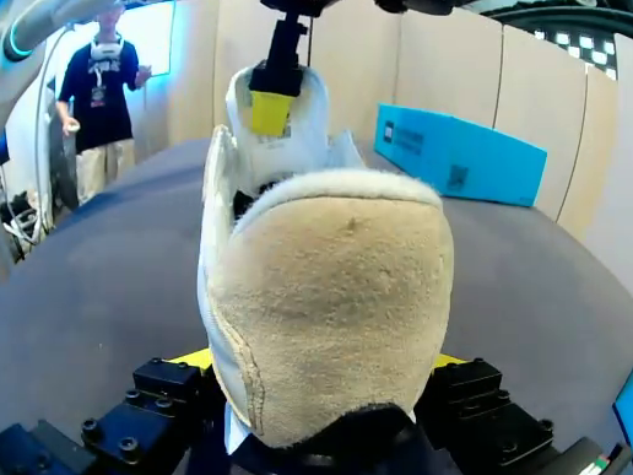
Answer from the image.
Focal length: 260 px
Give the depth of the spot at (x=155, y=76) relative to the camera. In centimeters, please. Use a full sentence. The spot at (x=155, y=76) lies at roughly 138.5 cm from the camera.
So how far is the spot at (x=178, y=228) from the spot at (x=405, y=66) (centimeters)? Use a full sentence. The distance from the spot at (x=178, y=228) to the spot at (x=405, y=66) is 192.5 cm.
Is it the case that the spot at (x=178, y=228) is closer to the camera than the spot at (x=144, y=344)? No.
Compare the depth of the spot at (x=405, y=66) and the spot at (x=292, y=46). Which is farther? Use a full sentence. Of the spot at (x=405, y=66) and the spot at (x=292, y=46), the one with the larger depth is the spot at (x=405, y=66).
Distance of the spot at (x=431, y=215) from camera < 10 cm? Yes.
Report the depth value at the spot at (x=263, y=109). In centimeters, please. Use a full sentence. Along the camera's viewing axis, the spot at (x=263, y=109) is 12.4 cm out.
